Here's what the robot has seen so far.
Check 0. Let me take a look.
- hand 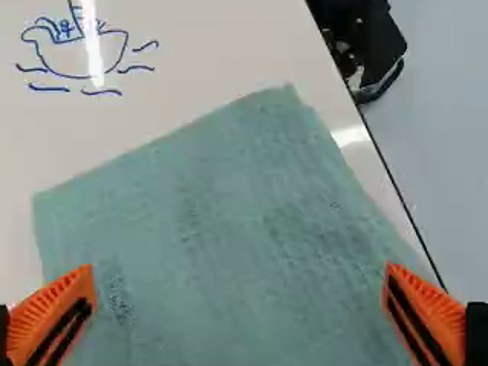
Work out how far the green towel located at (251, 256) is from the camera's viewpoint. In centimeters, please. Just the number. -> 20
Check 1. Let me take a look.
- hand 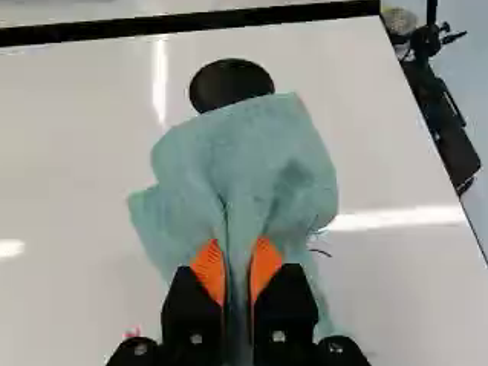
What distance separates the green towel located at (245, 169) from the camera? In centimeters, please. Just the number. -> 16
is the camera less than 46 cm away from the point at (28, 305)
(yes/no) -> Yes
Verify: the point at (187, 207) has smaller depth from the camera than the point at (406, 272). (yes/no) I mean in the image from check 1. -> Yes
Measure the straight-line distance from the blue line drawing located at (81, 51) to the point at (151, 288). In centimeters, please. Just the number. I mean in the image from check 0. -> 18
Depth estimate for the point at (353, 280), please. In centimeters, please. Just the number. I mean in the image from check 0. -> 19
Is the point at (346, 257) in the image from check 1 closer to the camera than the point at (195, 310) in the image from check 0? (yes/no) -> No
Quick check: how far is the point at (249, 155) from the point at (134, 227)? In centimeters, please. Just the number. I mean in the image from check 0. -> 8
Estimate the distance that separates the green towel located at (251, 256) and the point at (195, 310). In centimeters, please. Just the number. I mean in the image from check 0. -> 4
